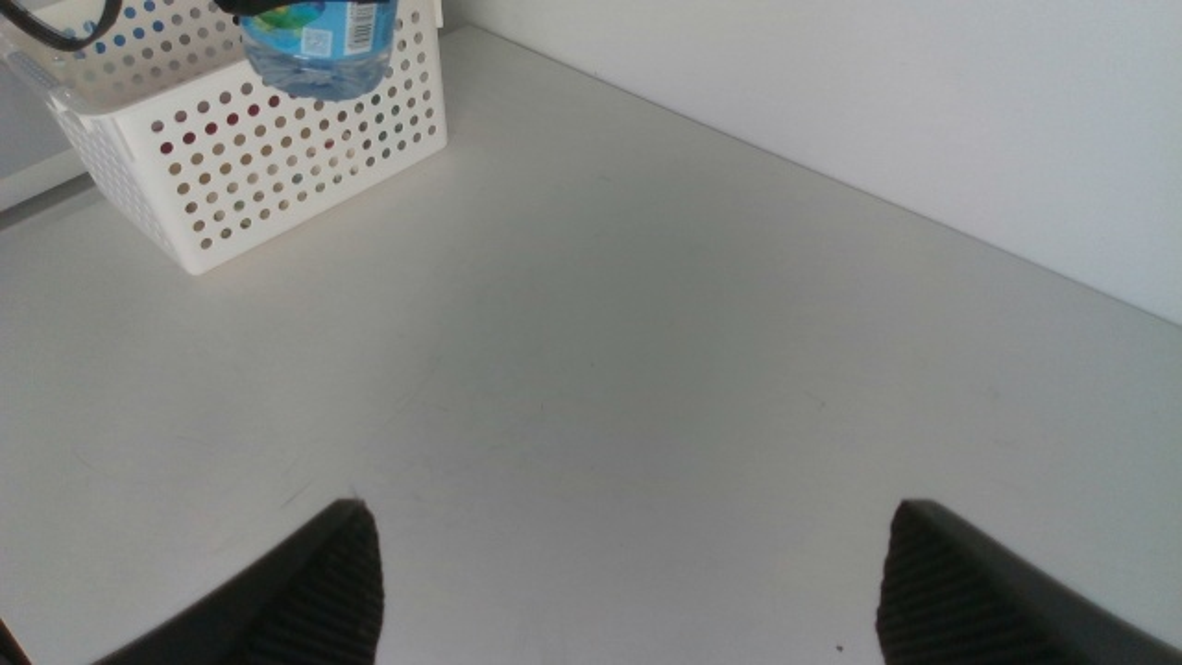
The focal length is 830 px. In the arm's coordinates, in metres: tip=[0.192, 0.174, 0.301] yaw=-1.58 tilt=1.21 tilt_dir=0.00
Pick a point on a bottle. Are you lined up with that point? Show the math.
Bottle: pixel (318, 47)
Where the gripper would land if lowered vertically: below the picture
Gap right in the picture: about -0.116 m
Gap up in the picture: about 0.256 m
Picture right, in the arm's axes = (cos(yaw), sin(yaw)) = (cos(-1.58), sin(-1.58)) = (-0.009, -1.000)
Picture up, in the arm's axes = (-sin(yaw), cos(yaw)) = (1.000, -0.009)
Move = gap right * picture right + gap up * picture up = -0.116 * (-0.009, -1.000) + 0.256 * (1.000, -0.009) = (0.257, 0.114) m
New position = tip + move = (0.192, 0.174) + (0.257, 0.114) = (0.449, 0.288) m
Distance to move = sqrt(0.257^2 + 0.114^2) = 0.281 m
Lined up (within 0.02 m)? 0.281 >= 0.02, so no
